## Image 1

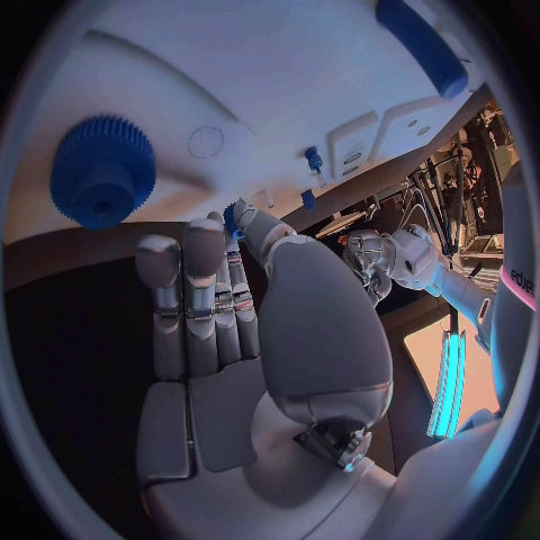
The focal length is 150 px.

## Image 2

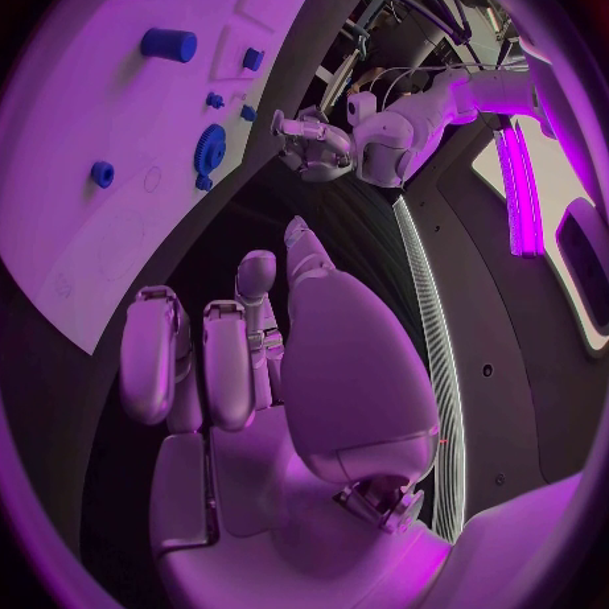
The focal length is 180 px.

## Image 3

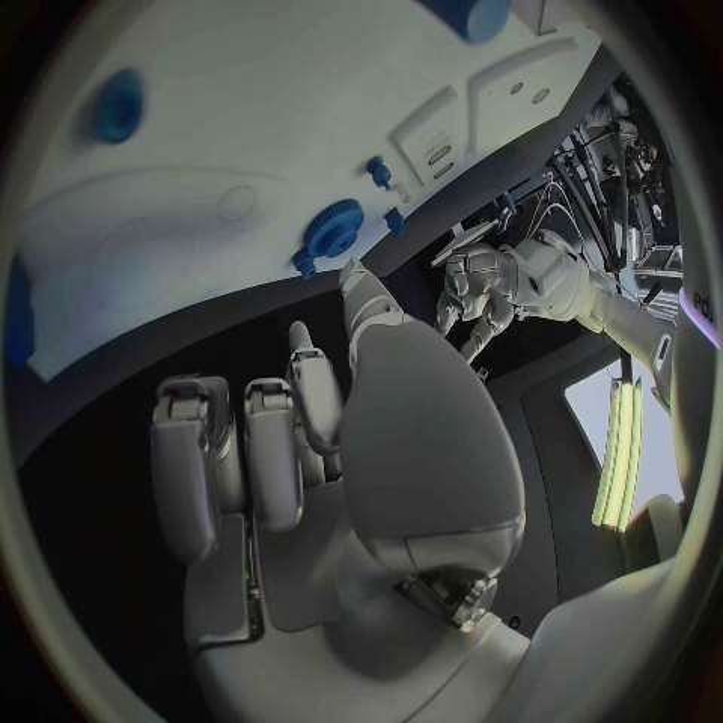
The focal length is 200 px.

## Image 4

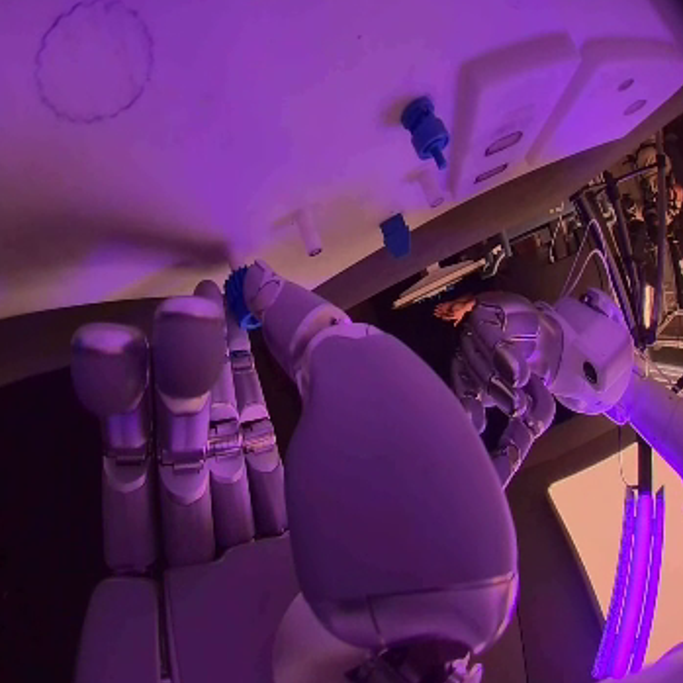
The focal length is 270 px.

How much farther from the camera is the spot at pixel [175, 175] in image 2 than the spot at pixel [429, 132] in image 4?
67 mm
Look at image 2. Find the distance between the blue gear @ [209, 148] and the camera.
177 mm
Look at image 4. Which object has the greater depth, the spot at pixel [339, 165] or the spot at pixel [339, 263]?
the spot at pixel [339, 263]
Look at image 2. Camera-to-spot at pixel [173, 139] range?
121 mm
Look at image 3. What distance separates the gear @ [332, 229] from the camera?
162 mm
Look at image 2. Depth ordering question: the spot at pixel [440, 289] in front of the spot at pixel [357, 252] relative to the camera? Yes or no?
no
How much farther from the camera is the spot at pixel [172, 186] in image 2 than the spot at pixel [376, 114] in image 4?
76 mm
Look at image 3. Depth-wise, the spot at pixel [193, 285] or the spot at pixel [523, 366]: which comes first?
the spot at pixel [193, 285]
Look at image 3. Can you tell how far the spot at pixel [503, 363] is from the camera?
2586 mm
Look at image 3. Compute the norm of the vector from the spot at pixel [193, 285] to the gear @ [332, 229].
118 mm
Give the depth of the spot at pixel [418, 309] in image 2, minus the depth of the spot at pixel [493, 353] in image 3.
-1066 mm
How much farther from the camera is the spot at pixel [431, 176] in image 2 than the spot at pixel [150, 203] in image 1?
1933 mm
